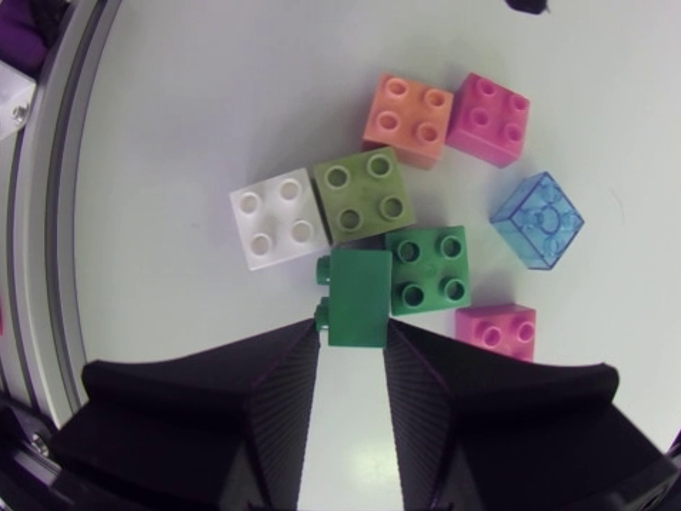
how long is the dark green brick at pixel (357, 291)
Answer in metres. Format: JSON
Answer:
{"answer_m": 0.031}
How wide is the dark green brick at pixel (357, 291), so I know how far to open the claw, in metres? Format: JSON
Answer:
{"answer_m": 0.019}
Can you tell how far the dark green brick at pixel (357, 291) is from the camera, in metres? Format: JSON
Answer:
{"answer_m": 0.100}
